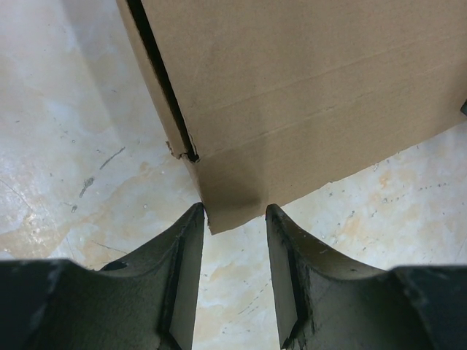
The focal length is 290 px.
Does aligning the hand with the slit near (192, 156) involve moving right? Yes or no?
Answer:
No
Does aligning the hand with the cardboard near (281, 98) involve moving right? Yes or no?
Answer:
Yes
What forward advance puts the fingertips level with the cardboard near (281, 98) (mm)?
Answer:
34 millimetres
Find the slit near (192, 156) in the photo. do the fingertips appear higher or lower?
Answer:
Lower
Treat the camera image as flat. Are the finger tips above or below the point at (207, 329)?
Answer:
Above
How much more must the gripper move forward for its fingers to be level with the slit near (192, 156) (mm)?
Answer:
9 millimetres
